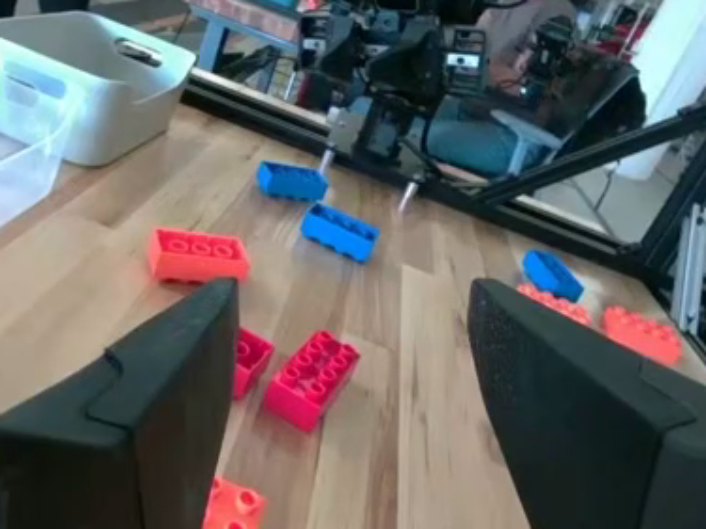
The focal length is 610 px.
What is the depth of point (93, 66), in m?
0.655
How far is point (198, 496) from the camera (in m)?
0.080
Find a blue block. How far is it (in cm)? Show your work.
Position in the image: (332, 228)
Endpoints: (305, 216), (372, 246)
Size in pixels = √((372 - 305)² + (246 - 216)²) = 73 px
True size ≈ 6.4 cm
Depth = focal length × true size / size in pixels = 610 × 6.4 / 73 = 53.5 cm
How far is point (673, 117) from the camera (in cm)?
67.7
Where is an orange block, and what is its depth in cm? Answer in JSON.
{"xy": [236, 501], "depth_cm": 24.9}
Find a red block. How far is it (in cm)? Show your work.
Position in the image: (307, 384)
Endpoints: (287, 361), (336, 396)
Size in pixels = √((336 - 287)² + (396 - 361)²) = 60 px
True size ≈ 3.3 cm
Depth = focal length × true size / size in pixels = 610 × 3.3 / 60 = 33.5 cm
